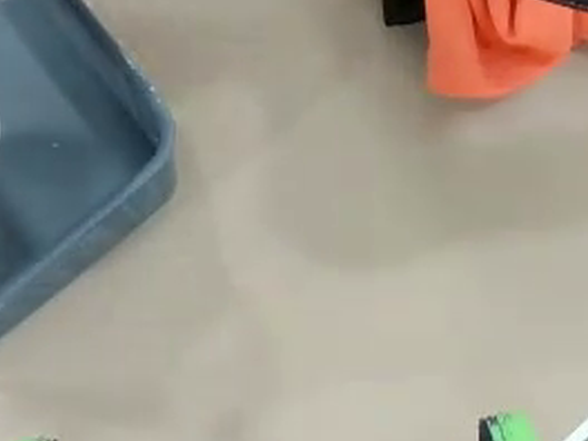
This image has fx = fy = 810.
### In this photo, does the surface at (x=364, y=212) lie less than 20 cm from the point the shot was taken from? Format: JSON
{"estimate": false}

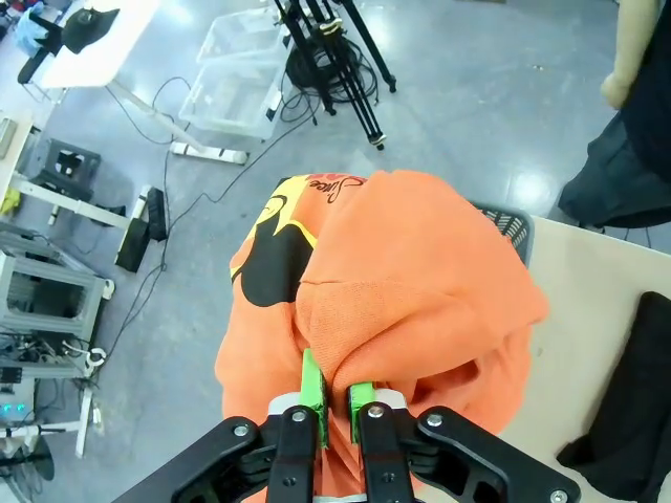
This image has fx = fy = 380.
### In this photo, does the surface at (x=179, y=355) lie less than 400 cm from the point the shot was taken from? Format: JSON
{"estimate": true}

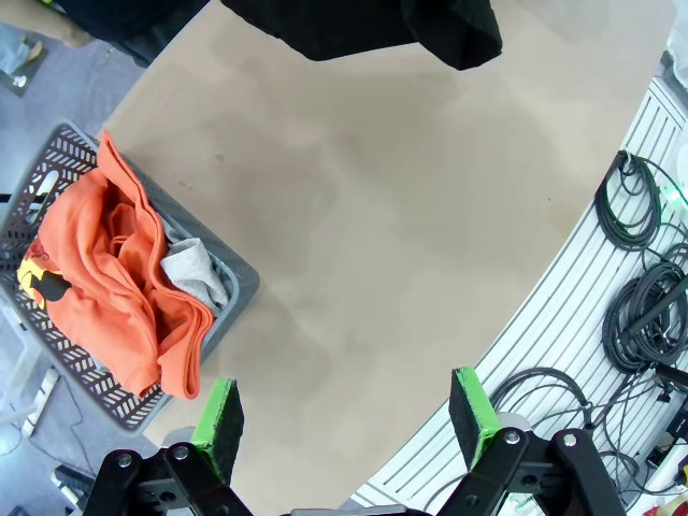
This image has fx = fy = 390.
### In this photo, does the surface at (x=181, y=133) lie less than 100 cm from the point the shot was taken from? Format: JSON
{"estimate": true}

